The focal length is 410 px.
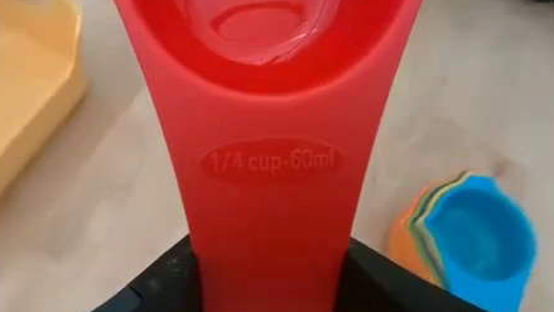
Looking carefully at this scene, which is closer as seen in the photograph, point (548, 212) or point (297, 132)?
point (297, 132)

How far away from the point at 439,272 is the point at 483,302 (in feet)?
0.10

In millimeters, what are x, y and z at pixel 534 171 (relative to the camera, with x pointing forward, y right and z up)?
(377, 220, -14)

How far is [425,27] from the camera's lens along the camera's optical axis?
434 mm

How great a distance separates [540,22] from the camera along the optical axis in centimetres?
45.8

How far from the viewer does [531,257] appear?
10.65 inches

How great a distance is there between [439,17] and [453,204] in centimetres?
23.6

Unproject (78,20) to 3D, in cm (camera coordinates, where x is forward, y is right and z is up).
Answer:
(29.5, -14.7, 10.0)

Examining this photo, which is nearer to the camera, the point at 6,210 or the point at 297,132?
the point at 297,132

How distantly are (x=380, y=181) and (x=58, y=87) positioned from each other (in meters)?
0.26

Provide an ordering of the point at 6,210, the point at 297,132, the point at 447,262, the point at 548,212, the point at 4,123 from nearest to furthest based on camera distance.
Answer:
1. the point at 297,132
2. the point at 447,262
3. the point at 6,210
4. the point at 4,123
5. the point at 548,212

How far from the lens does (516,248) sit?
280 millimetres

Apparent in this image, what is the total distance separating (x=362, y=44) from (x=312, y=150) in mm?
20

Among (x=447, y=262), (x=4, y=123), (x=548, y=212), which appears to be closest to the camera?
(x=447, y=262)

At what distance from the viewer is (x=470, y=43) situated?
432mm

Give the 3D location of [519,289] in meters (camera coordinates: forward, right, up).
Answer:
(0.261, 0.147, -0.083)

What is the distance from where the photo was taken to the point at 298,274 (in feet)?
0.30

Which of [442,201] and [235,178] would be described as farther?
[442,201]

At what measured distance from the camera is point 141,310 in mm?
62

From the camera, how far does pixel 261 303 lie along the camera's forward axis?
0.10 meters

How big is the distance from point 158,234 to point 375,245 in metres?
0.17

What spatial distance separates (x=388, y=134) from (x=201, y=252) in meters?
0.31

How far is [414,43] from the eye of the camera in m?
0.42
